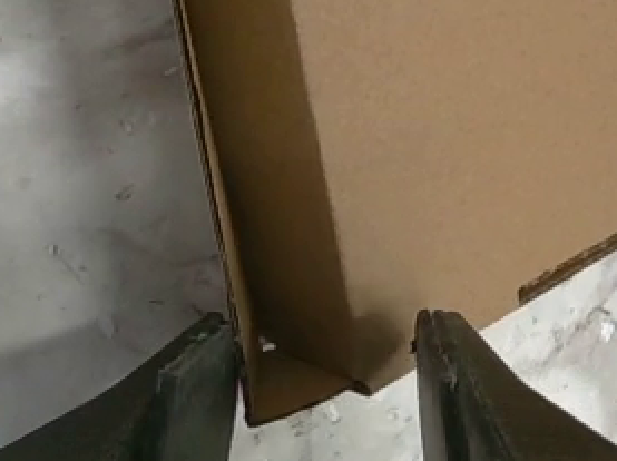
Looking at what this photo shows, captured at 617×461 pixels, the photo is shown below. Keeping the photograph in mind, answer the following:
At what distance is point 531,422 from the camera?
0.302 feet

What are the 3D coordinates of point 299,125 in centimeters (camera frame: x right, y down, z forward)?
(-0.1, -1.6, 13.8)

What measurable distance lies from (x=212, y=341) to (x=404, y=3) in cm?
6.3

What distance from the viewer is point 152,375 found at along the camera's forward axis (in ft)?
0.366

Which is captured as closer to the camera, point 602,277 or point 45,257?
point 45,257

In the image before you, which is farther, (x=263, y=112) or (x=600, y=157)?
(x=600, y=157)

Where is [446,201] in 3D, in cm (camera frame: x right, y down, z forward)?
(2.5, -0.5, 15.5)

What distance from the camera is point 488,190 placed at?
16.1 centimetres

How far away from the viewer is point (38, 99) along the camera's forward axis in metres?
0.146

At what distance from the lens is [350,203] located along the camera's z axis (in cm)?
14.3

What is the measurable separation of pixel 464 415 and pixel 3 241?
8.6 centimetres

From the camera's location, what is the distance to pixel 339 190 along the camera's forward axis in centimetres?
14.1

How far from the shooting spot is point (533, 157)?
0.167 meters

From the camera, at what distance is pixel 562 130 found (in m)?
0.171

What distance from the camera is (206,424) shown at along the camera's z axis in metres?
0.120

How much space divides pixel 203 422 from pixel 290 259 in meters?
0.041

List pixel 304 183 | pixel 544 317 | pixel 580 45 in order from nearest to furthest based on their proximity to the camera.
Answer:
1. pixel 304 183
2. pixel 580 45
3. pixel 544 317

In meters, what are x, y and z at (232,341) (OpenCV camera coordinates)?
(-0.012, 0.018, 0.140)

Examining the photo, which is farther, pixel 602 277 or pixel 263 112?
pixel 602 277

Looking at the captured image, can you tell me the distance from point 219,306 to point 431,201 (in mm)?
48

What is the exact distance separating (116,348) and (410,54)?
74 mm

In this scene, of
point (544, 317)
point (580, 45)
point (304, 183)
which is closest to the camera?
point (304, 183)

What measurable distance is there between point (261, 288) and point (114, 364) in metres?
0.030
